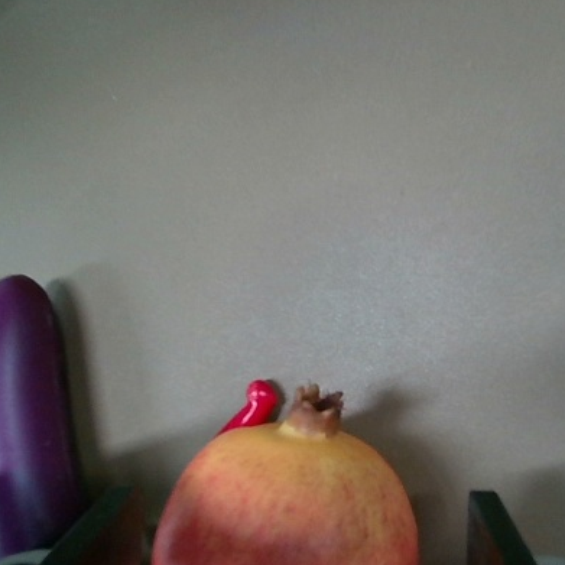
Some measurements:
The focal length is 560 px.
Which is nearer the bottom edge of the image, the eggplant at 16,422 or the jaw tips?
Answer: The jaw tips
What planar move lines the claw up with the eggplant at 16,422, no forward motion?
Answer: Left by 121 mm and up by 3 mm
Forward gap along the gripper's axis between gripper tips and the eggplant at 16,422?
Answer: Around 61 mm
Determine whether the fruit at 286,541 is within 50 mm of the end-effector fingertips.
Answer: Yes
